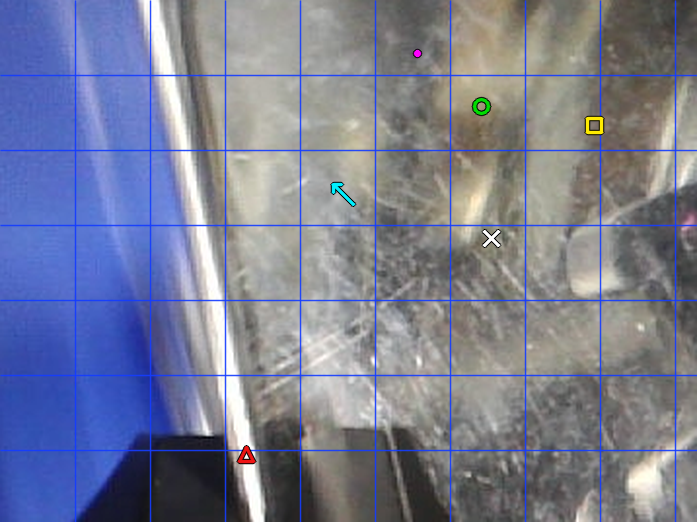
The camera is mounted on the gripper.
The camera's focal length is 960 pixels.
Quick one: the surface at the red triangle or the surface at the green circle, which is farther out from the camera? surface at the green circle
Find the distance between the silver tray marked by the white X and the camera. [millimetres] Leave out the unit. 183
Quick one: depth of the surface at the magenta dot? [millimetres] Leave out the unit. 184
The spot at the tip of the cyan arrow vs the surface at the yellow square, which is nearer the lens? spot at the tip of the cyan arrow
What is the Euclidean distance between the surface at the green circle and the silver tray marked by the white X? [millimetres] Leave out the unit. 26
